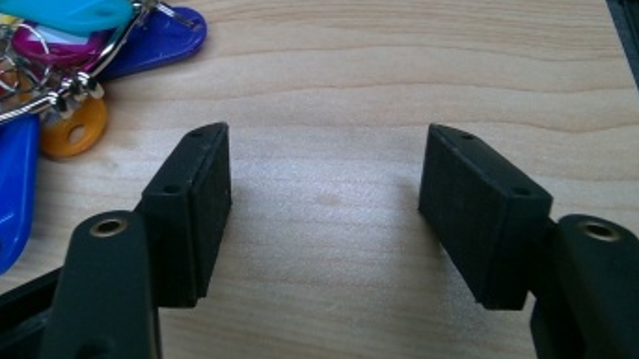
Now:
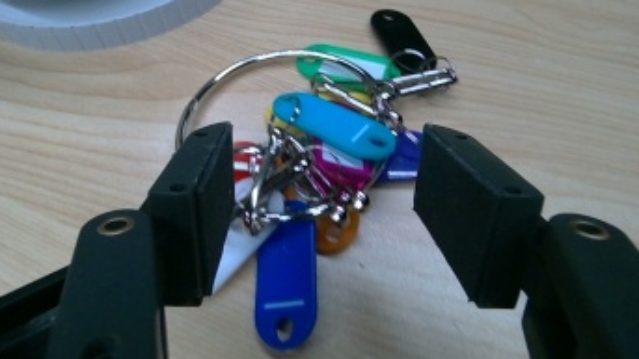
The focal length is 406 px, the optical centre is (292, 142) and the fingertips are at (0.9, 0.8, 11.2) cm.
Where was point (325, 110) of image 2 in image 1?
out of view
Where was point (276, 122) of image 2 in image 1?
out of view
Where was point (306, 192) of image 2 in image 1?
[18, 86]
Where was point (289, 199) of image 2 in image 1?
[0, 100]
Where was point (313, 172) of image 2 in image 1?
[21, 60]
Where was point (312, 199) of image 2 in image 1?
[25, 94]
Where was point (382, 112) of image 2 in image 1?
out of view
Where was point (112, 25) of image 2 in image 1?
out of view
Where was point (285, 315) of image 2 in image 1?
out of view
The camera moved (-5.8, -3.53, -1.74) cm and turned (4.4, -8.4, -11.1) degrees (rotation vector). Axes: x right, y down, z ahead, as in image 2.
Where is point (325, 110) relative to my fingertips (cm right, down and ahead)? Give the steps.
Same point in image 1: out of view, so can't triangulate
Depth ≈ 14.7 cm
Right of the camera = (x − centre x) × depth ÷ focal length = (325 − 292) × 14.7 ÷ 406 = 1.2 cm
Down from the camera = (y − centre y) × depth ÷ focal length = (110 − 142) × 14.7 ÷ 406 = -1.2 cm
From the fingertips = (right, down, depth) − fingertips = (1.2, -1.2, 14.7) − (0.9, 0.8, 11.2) = (0.3, -2.0, 3.5) cm
Between the fingers? no
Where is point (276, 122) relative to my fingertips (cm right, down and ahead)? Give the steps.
Same point in image 1: out of view, so can't triangulate
Depth ≈ 15.4 cm
Right of the camera = (x − centre x) × depth ÷ focal length = (276 − 292) × 15.4 ÷ 406 = -0.6 cm
Down from the camera = (y − centre y) × depth ÷ focal length = (122 − 142) × 15.4 ÷ 406 = -0.8 cm
From the fingertips = (right, down, depth) − fingertips = (-0.6, -0.8, 15.4) − (0.9, 0.8, 11.2) = (-1.5, -1.6, 4.2) cm
Between the fingers? no
